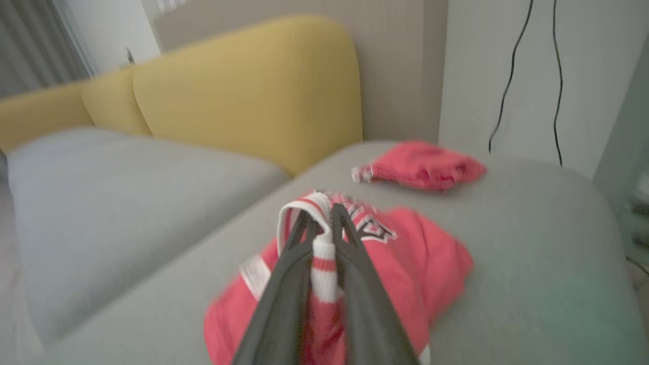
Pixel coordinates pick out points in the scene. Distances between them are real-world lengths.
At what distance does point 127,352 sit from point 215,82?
75.3 cm

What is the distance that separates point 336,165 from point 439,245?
1.117 ft

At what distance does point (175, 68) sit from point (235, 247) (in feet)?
2.937

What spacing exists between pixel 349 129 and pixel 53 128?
8.165 ft

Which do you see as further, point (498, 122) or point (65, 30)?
point (65, 30)

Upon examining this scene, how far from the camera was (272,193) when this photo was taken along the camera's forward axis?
2.093 feet

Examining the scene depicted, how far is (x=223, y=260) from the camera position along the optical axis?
1.069ft

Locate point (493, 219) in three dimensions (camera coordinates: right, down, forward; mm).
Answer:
(225, 35, 327)

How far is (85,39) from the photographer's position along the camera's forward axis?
2130 millimetres

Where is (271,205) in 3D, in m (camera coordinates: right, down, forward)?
(-0.096, 0.020, 0.443)

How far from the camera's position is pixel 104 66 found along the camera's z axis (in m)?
2.161

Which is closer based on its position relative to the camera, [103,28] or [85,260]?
[85,260]

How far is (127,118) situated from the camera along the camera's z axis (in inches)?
55.12

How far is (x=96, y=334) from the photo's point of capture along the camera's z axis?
0.846ft

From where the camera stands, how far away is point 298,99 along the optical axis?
62.7 cm

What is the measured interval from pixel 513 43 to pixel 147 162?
122.0cm

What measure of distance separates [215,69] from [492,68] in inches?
35.39

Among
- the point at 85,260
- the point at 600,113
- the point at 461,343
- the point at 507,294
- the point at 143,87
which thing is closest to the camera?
the point at 461,343

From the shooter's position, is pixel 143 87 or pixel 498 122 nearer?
pixel 498 122

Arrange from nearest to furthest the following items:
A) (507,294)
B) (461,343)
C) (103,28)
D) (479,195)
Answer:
1. (461,343)
2. (507,294)
3. (479,195)
4. (103,28)

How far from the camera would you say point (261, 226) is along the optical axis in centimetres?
37.9

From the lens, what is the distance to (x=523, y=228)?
30.8 centimetres

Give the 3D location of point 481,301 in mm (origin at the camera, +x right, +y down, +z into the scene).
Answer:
(151, 104, 234)
